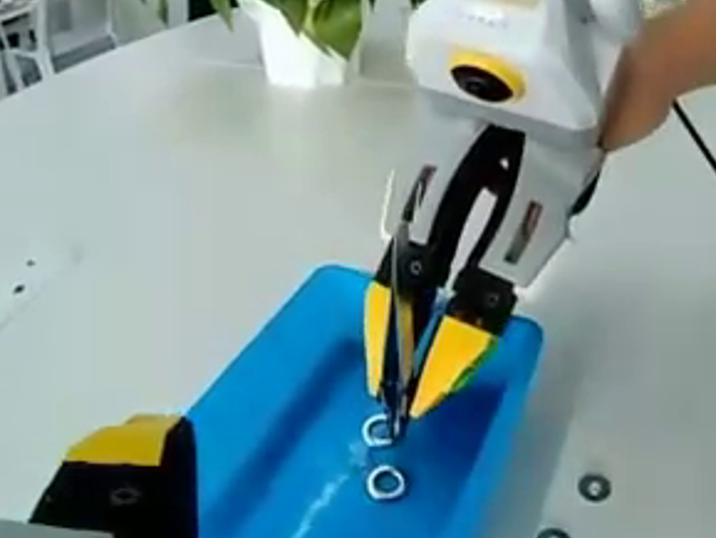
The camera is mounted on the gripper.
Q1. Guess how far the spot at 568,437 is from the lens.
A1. Roughly 241 mm.

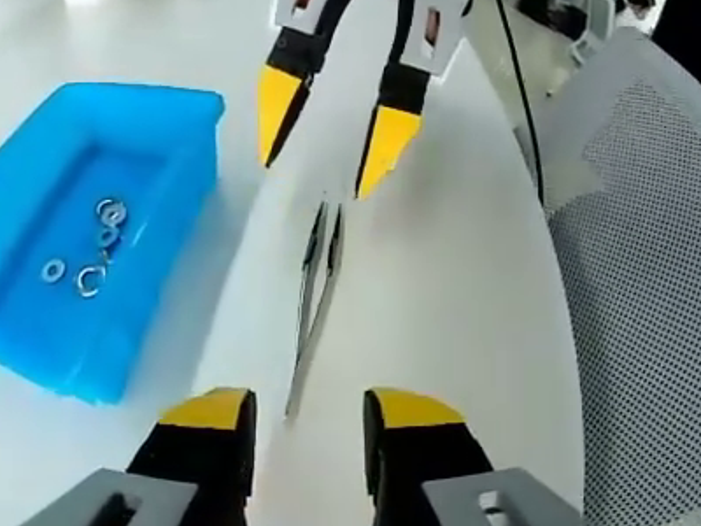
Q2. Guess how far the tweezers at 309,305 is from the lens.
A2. Roughly 179 mm.

